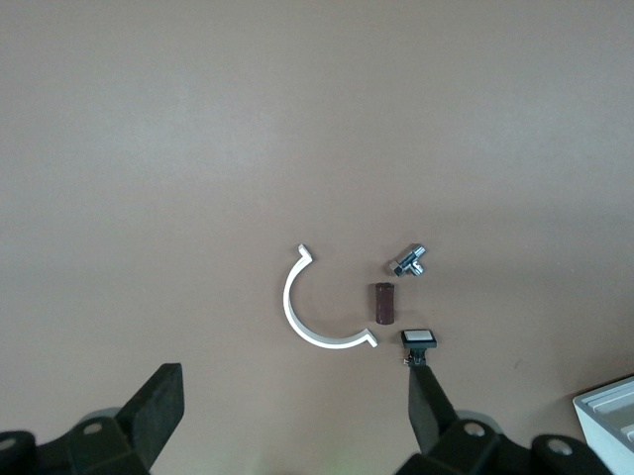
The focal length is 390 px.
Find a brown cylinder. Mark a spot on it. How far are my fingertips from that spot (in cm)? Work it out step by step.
Where the fingertips would meet: at (296, 386), depth ≈ 16.4 cm
Brown cylinder: at (383, 287), depth ≈ 59.2 cm
Forward = object depth - fingertip depth = 59.2 - 16.4 = 42.8 cm
Right of the fingertips ≈ 10.8 cm
Down from the fingertips ≈ 0.8 cm
Distance = √(forward² + right² + down²) = √(42.8² + 10.8² + 0.8²) = 44.1 cm
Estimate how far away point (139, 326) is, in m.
0.632
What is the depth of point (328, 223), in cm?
59.7
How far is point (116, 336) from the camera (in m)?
0.636
